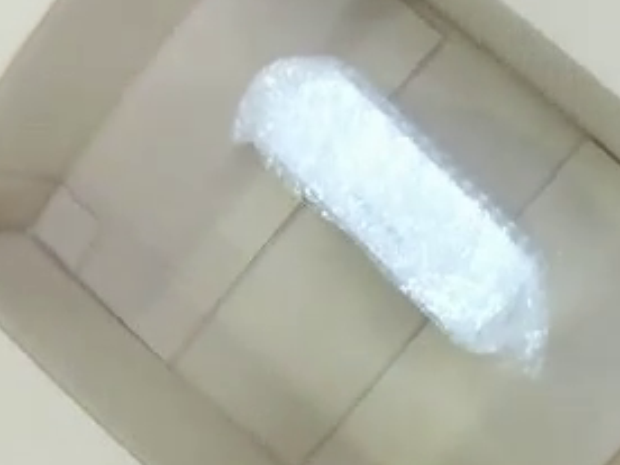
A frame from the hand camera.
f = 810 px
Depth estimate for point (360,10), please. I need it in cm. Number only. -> 43.1
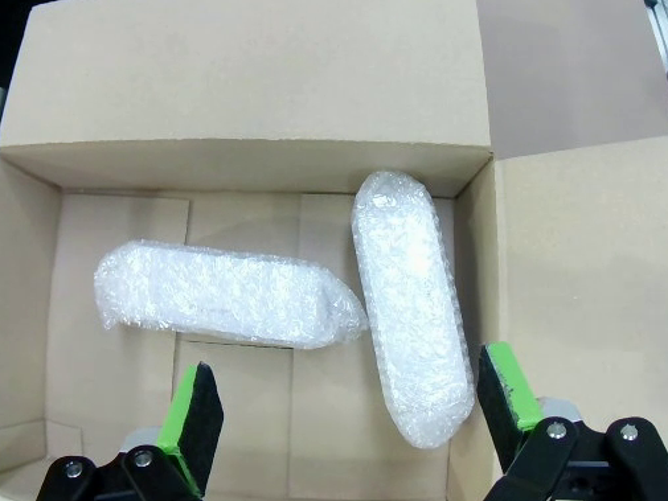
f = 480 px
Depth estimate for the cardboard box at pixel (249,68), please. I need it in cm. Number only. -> 28.2
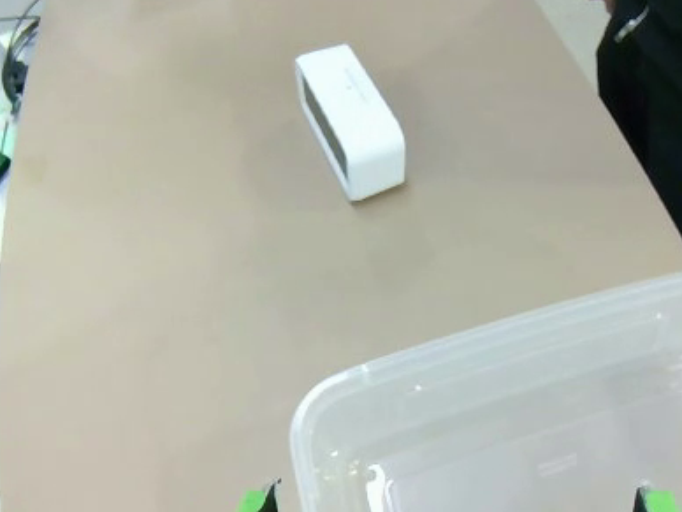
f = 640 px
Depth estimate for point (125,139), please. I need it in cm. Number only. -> 61.1
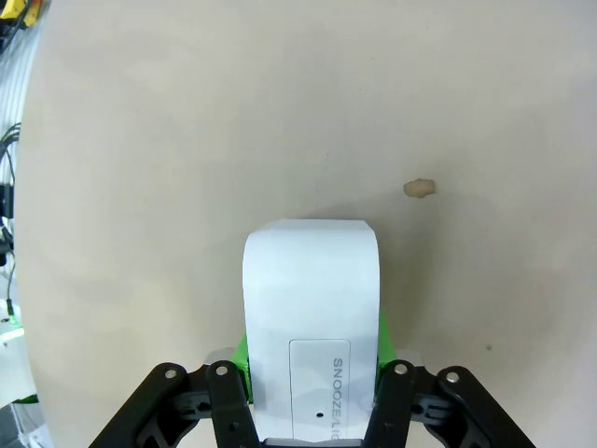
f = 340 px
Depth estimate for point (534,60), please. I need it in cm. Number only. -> 13.4
